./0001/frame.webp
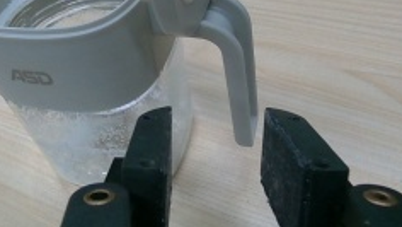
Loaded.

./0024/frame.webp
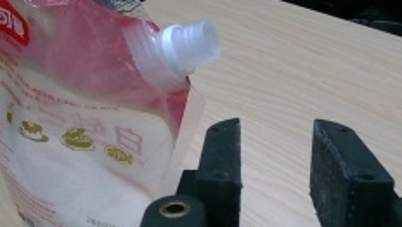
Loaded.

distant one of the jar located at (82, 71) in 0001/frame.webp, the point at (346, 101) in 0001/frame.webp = The point at (346, 101) in 0001/frame.webp.
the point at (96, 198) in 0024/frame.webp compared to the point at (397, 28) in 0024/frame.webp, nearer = The point at (96, 198) in 0024/frame.webp.
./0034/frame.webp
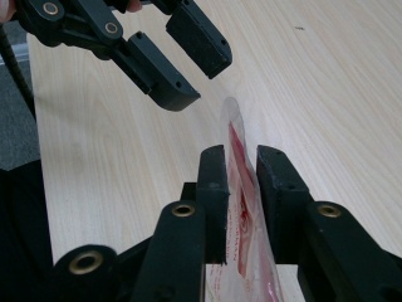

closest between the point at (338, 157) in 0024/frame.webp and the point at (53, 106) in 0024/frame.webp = The point at (338, 157) in 0024/frame.webp.
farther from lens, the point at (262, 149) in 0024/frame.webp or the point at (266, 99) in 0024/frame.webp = The point at (266, 99) in 0024/frame.webp.
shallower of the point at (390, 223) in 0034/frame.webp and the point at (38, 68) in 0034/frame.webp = The point at (390, 223) in 0034/frame.webp.
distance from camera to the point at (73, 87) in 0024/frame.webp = 18.3 cm.
